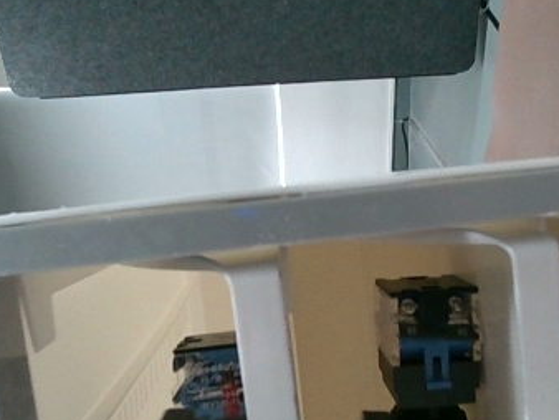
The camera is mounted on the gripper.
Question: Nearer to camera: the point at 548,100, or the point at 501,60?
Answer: point at 548,100

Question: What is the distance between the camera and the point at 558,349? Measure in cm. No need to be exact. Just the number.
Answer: 15

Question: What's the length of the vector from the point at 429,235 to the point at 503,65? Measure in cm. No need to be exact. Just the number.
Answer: 48

